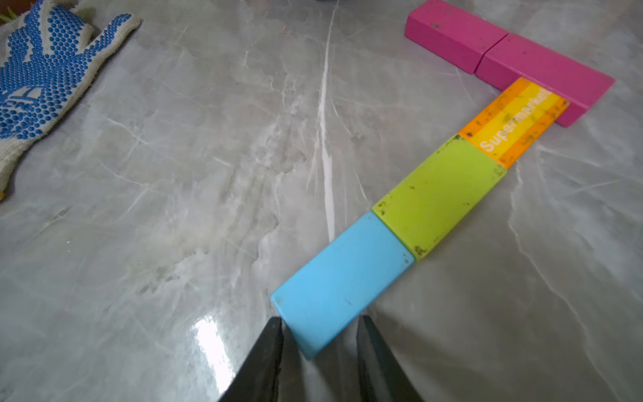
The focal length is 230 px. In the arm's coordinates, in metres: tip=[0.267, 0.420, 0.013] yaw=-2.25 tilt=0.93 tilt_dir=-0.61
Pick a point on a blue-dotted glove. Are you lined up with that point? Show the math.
Blue-dotted glove: pixel (52, 63)
Going straight down, the gripper lands at: (320, 329)
Gap right in the image: about -0.233 m
Gap up in the image: about 0.186 m
Image right, in the arm's axes = (cos(yaw), sin(yaw)) = (cos(-2.25), sin(-2.25)) = (-0.628, -0.778)
Image up, in the arm's axes = (-sin(yaw), cos(yaw)) = (0.778, -0.628)
Move = gap right * image right + gap up * image up = -0.233 * (-0.628, -0.778) + 0.186 * (0.778, -0.628) = (0.291, 0.064) m
New position = tip + move = (0.267, 0.420) + (0.291, 0.064) = (0.558, 0.484) m
Distance to move = sqrt(0.291^2 + 0.064^2) = 0.298 m
Lined up (within 0.02 m)? 0.298 >= 0.02, so no
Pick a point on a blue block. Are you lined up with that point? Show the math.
Blue block: pixel (333, 288)
Going straight down, the gripper lands at: (320, 329)
Gap right in the image: about 0.006 m
Gap up in the image: about 0.015 m
Image right, in the arm's axes = (cos(yaw), sin(yaw)) = (cos(-2.25), sin(-2.25)) = (-0.628, -0.778)
Image up, in the arm's axes = (-sin(yaw), cos(yaw)) = (0.778, -0.628)
Move = gap right * image right + gap up * image up = 0.006 * (-0.628, -0.778) + 0.015 * (0.778, -0.628) = (0.008, -0.014) m
New position = tip + move = (0.267, 0.420) + (0.008, -0.014) = (0.275, 0.406) m
Distance to move = sqrt(0.008^2 + (-0.014)^2) = 0.016 m
Lined up (within 0.02 m)? 0.016 < 0.02, so yes
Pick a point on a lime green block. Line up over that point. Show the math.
Lime green block: pixel (423, 208)
Going straight down, the gripper lands at: (320, 329)
Gap right in the image: about 0.047 m
Gap up in the image: about 0.047 m
Image right, in the arm's axes = (cos(yaw), sin(yaw)) = (cos(-2.25), sin(-2.25)) = (-0.628, -0.778)
Image up, in the arm's axes = (-sin(yaw), cos(yaw)) = (0.778, -0.628)
Move = gap right * image right + gap up * image up = 0.047 * (-0.628, -0.778) + 0.047 * (0.778, -0.628) = (0.007, -0.066) m
New position = tip + move = (0.267, 0.420) + (0.007, -0.066) = (0.274, 0.354) m
Distance to move = sqrt(0.007^2 + (-0.066)^2) = 0.066 m
Lined up before the move (within 0.02 m)? 0.066 >= 0.02, so no
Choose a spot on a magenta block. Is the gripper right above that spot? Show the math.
Magenta block: pixel (516, 57)
Going straight down, the gripper lands at: (320, 329)
Gap right in the image: about 0.118 m
Gap up in the image: about 0.137 m
Image right, in the arm's axes = (cos(yaw), sin(yaw)) = (cos(-2.25), sin(-2.25)) = (-0.628, -0.778)
Image up, in the arm's axes = (-sin(yaw), cos(yaw)) = (0.778, -0.628)
Move = gap right * image right + gap up * image up = 0.118 * (-0.628, -0.778) + 0.137 * (0.778, -0.628) = (0.032, -0.178) m
New position = tip + move = (0.267, 0.420) + (0.032, -0.178) = (0.299, 0.242) m
Distance to move = sqrt(0.032^2 + (-0.178)^2) = 0.181 m
Lined up (within 0.02 m)? 0.181 >= 0.02, so no
